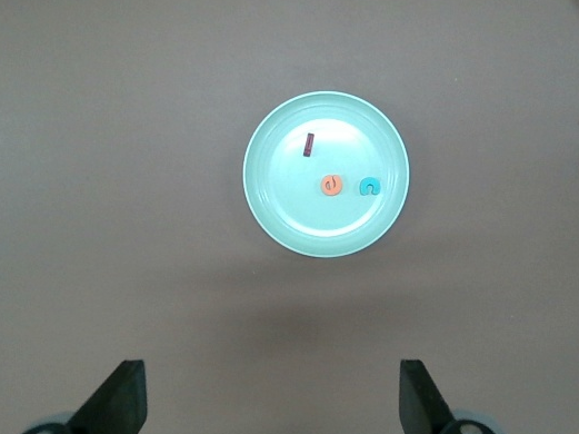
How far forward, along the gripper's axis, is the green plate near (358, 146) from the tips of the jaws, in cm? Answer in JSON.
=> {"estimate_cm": 37.4}
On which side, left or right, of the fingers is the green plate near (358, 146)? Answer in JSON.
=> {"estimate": "right"}
